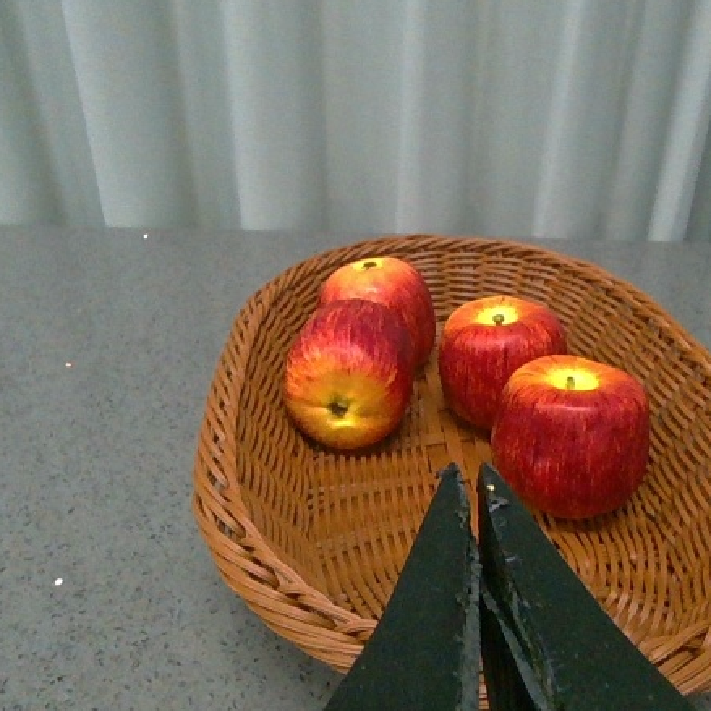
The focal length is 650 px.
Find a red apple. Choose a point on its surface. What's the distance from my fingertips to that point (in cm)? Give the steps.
Where the fingertips would meet: pixel (454, 474), depth ≈ 10.2 cm
Red apple: pixel (350, 360), depth ≈ 30.4 cm
Forward = object depth - fingertip depth = 30.4 - 10.2 = 20.2 cm
Right of the fingertips ≈ -3.1 cm
Down from the fingertips ≈ -1.1 cm
Total distance = √(forward² + right² + down²) = √(20.2² + (-3.1)² + (-1.1)²) = 20.5 cm
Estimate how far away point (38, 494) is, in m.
0.321
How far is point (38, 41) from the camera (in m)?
0.616
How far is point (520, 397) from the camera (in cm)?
28.0
